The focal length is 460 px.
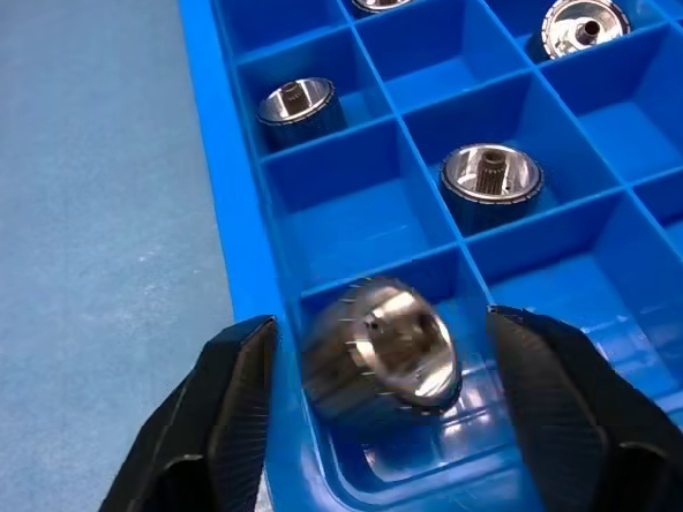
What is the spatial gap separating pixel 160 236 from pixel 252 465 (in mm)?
147

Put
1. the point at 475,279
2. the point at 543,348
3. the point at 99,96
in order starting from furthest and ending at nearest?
1. the point at 99,96
2. the point at 475,279
3. the point at 543,348

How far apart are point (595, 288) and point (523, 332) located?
0.07m

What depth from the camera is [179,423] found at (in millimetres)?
68

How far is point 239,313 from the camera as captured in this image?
0.367 feet

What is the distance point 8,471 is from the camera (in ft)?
0.52

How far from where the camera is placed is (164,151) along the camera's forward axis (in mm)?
224

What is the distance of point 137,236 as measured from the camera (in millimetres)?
203

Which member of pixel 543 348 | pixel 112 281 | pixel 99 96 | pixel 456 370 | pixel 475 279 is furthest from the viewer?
pixel 99 96

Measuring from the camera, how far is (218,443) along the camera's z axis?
6.5 centimetres

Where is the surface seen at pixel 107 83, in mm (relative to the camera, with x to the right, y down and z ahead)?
(-129, -95, 249)

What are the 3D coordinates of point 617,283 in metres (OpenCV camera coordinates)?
(0.086, 0.009, 0.141)

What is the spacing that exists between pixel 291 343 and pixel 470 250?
0.192 ft

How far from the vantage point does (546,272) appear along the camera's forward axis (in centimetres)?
15.0

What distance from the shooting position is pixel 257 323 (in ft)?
0.30

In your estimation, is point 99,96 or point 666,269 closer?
point 666,269

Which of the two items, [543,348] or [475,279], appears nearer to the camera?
[543,348]

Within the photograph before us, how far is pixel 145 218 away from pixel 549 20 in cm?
18.5

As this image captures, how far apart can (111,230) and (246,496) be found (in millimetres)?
168

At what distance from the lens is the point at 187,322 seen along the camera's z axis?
0.18 m

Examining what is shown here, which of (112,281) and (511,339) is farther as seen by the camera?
(112,281)

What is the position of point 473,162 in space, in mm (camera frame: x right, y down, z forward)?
(45, -32, 155)

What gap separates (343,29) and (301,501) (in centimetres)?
16.0
